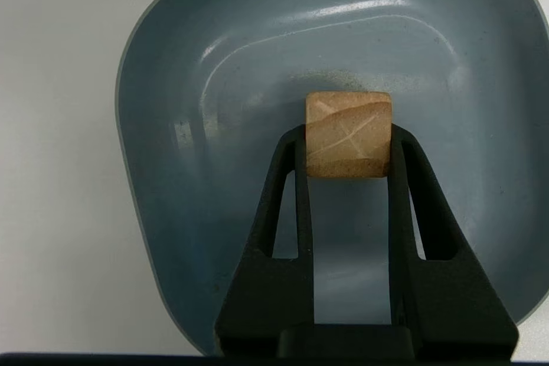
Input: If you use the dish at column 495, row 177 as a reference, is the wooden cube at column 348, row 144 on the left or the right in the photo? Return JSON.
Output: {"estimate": "left"}
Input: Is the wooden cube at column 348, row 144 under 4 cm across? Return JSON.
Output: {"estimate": true}
